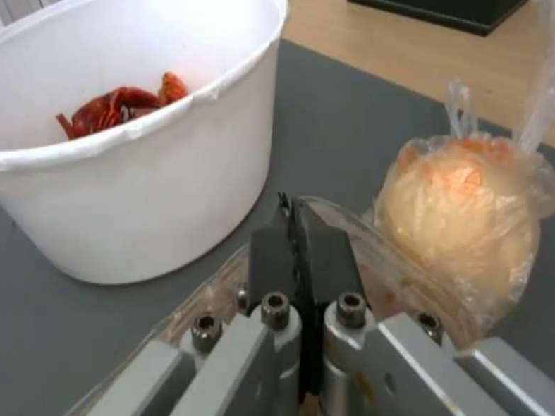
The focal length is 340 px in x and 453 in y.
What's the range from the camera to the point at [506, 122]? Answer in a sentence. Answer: From the viewpoint of this photo, the point at [506, 122] is 30.5cm away.
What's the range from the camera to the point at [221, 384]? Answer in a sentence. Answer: From the viewpoint of this photo, the point at [221, 384] is 6.5cm away.
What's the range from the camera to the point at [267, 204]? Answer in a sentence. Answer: From the viewpoint of this photo, the point at [267, 204] is 26.0cm away.
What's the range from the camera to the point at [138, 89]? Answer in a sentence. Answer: From the viewpoint of this photo, the point at [138, 89] is 33.5cm away.
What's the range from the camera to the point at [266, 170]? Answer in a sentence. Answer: From the viewpoint of this photo, the point at [266, 170] is 26.6cm away.
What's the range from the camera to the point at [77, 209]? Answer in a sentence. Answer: From the viewpoint of this photo, the point at [77, 209] is 17.4cm away.
